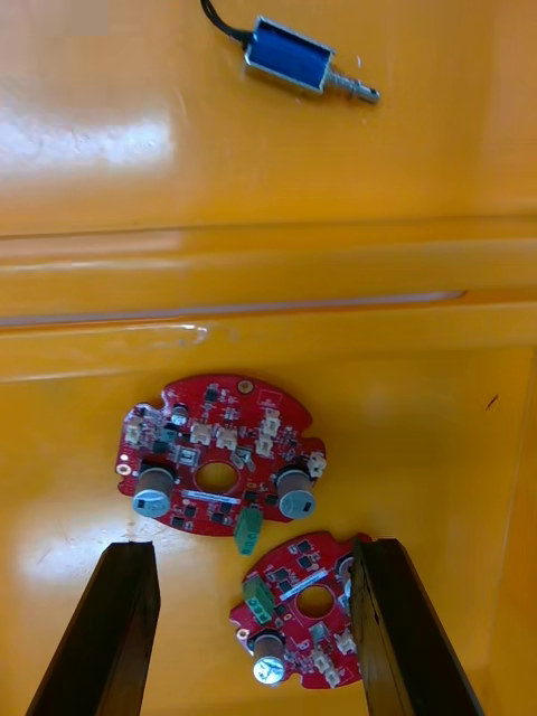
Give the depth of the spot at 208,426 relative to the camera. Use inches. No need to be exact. 7 inches, roughly.
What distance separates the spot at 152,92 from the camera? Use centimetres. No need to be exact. 16 centimetres.
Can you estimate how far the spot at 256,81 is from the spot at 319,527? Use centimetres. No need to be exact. Looks like 20 centimetres.
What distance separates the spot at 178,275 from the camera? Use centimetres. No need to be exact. The camera is 12 centimetres from the spot at 178,275.
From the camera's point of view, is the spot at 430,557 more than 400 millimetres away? No.
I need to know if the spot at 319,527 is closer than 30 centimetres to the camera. Yes.
